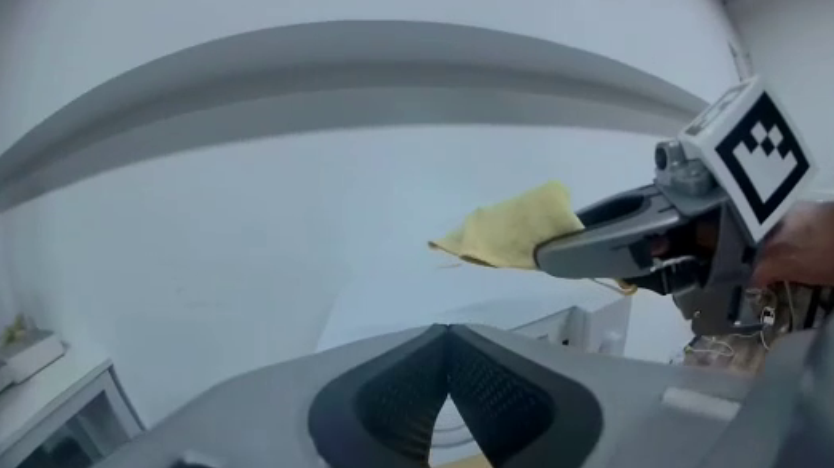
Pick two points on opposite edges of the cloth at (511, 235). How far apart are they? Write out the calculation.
Physical span ≈ 9.8 cm
Endpoints: (456, 257), (574, 212)
Span in the image = sqrt((574 - 456)^2 + (257 - 212)^2) = 126 px
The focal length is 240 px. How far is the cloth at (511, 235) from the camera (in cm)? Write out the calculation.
Depth = focal length * physical span / span in the image = 240 * 9.8 / 126 = 18.7 cm
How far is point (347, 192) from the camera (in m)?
0.521
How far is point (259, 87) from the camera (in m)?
0.452
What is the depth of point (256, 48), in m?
0.351
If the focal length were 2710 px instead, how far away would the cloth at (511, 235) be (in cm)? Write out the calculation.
Depth = focal length * physical span / span in the image = 2710 * 9.8 / 126 = 210.8 cm
